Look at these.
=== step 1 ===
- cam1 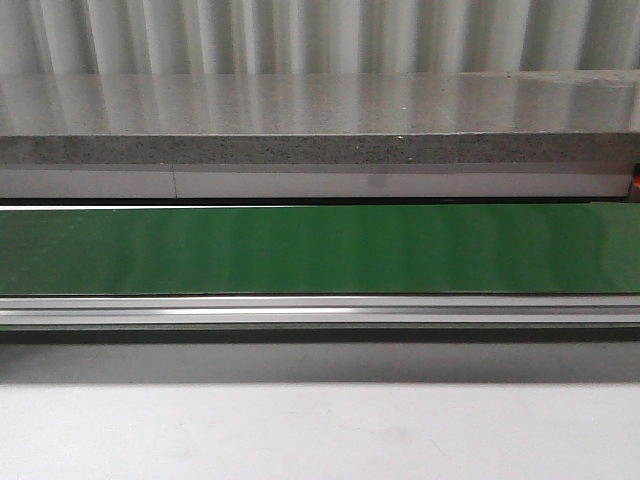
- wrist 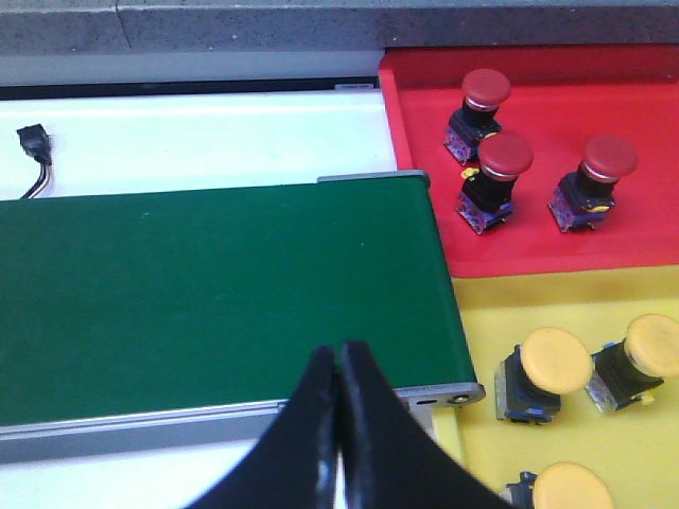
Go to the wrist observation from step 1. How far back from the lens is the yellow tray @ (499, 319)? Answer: 15.0 inches
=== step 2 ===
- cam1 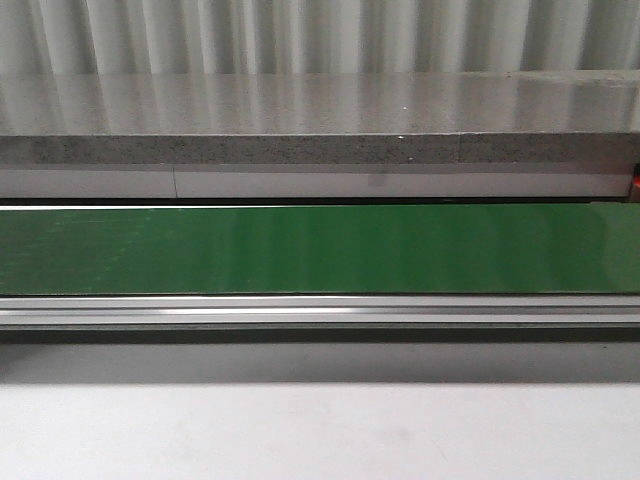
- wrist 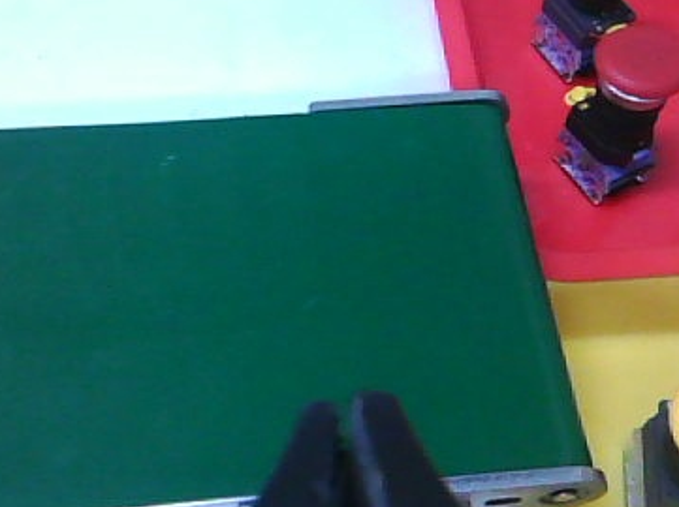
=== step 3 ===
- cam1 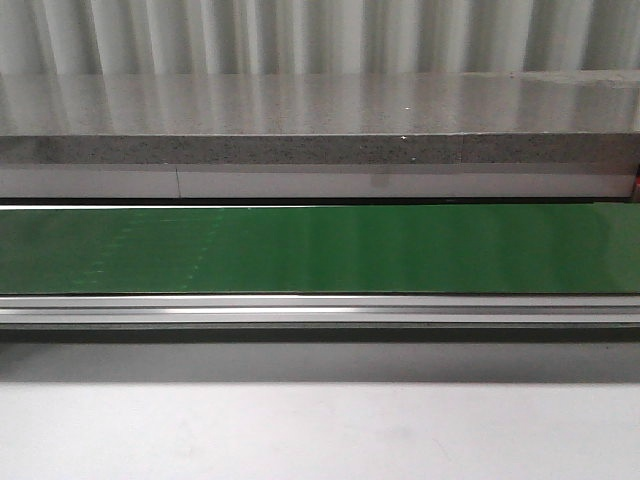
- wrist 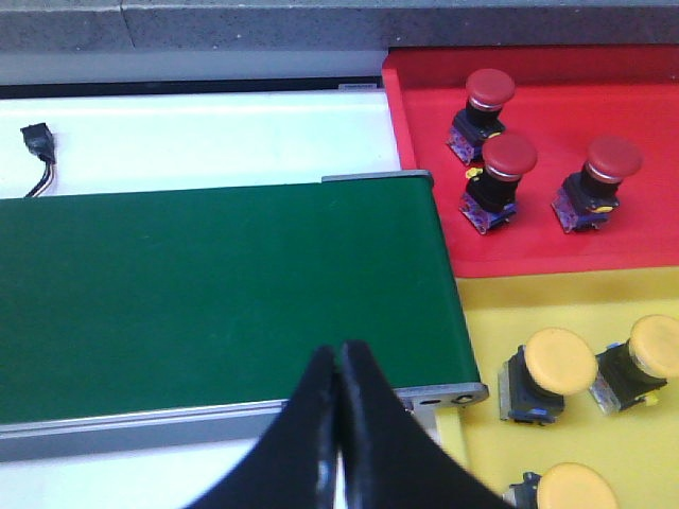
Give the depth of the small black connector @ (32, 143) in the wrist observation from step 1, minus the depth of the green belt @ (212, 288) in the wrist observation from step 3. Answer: 5.2 inches
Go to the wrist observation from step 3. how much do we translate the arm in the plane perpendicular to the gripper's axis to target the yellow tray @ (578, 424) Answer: 6.0 inches right and 6.2 inches down
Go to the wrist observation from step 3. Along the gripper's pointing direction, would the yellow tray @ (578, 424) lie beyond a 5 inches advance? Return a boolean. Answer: True
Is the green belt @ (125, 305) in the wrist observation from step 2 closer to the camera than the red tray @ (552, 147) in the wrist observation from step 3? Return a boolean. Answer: True
